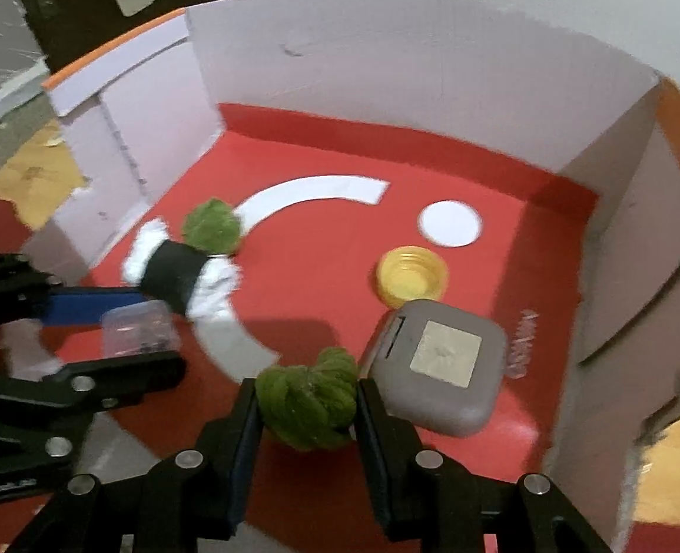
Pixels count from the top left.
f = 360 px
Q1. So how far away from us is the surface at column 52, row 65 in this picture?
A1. roughly 67.6 cm

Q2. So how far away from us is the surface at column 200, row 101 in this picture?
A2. roughly 22.9 cm

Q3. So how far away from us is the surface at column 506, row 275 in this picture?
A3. roughly 16.6 cm

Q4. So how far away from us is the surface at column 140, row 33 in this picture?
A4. roughly 15.7 cm

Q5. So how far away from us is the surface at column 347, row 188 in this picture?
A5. roughly 21.0 cm

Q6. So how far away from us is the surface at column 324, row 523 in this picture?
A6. roughly 10.7 cm

